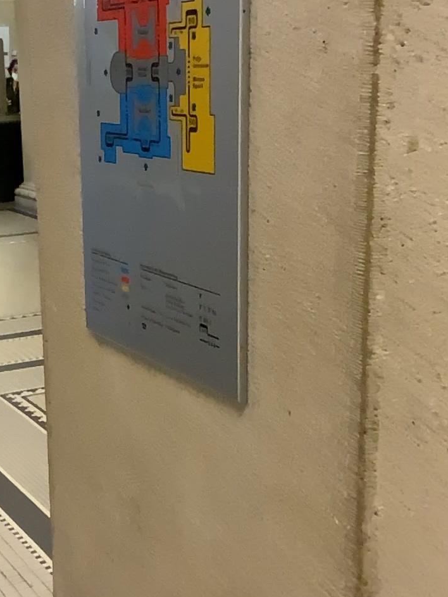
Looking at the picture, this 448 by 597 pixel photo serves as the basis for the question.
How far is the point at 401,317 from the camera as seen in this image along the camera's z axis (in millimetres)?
1054

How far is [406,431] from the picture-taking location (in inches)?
42.9

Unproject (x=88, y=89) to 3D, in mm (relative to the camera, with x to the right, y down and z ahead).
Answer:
(-199, -306, 1470)

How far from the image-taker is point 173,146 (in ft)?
4.15

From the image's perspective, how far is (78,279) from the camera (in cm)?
158

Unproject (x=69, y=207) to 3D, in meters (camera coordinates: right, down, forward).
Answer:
(-0.24, -0.14, 1.57)

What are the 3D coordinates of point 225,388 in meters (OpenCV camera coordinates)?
(0.00, 0.11, 1.24)

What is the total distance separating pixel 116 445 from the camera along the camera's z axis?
5.06 ft

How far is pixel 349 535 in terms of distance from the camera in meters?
1.10

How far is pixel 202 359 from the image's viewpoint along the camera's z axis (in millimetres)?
1281

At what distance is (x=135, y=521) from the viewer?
1524 mm

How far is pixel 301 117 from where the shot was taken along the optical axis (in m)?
1.07

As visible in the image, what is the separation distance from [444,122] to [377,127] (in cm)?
8
